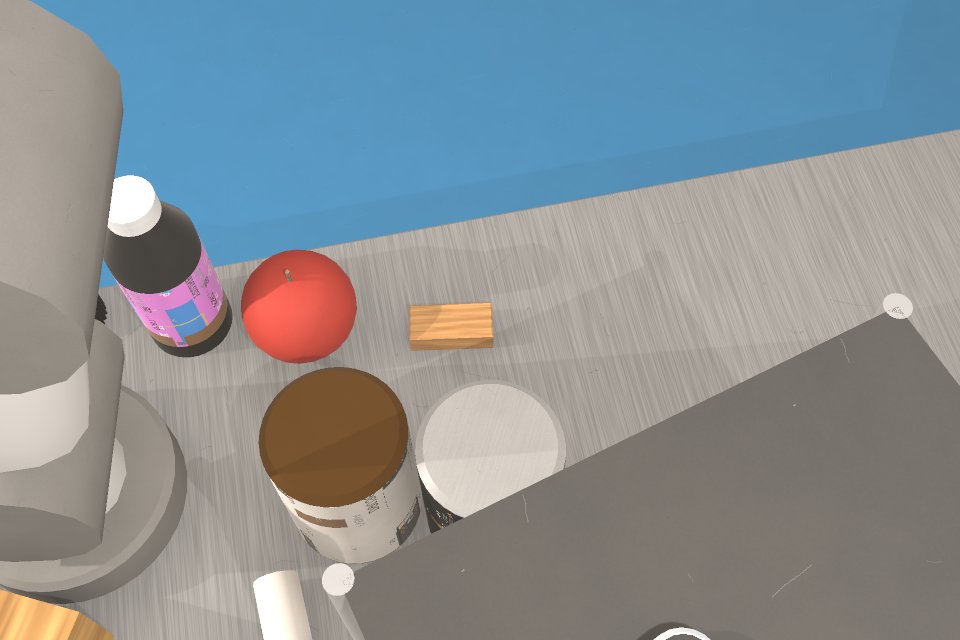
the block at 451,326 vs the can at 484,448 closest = The can
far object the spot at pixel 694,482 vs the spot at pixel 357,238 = The spot at pixel 357,238
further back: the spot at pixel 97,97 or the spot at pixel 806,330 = The spot at pixel 806,330
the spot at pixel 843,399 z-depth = 33.4 cm
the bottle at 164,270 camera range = 60.2 cm
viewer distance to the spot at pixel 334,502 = 52.9 cm
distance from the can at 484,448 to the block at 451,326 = 15.0 cm
